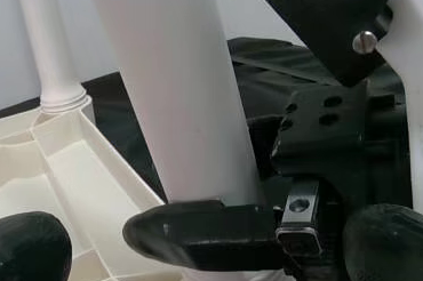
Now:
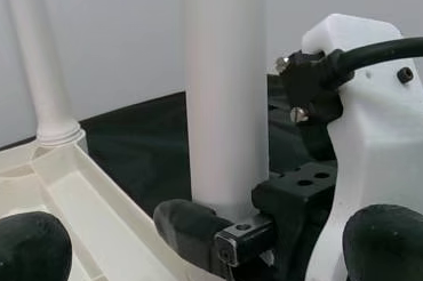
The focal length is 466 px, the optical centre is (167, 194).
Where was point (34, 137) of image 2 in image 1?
[37, 101]
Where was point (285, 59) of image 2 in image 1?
moved
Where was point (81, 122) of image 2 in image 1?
[86, 88]
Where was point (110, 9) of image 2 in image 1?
out of view
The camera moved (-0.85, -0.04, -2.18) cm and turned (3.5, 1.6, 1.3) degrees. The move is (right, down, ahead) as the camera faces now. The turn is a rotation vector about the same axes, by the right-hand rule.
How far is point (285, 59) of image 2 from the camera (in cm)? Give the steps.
Match in image 1: it moved, so can't triangulate
Depth by eye ≈ 17.2 cm
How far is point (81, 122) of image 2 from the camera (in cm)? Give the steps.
Match in image 1: (86, 88)
Lens distortion: small
With the camera's turn undone = (86, 88) rotated by (-3.5, -1.6, -1.3) degrees = (72, 119)
Disparity in x = 72 − 81 = -9 px, too small to triangulate
Depth by eye ≈ 60.4 cm
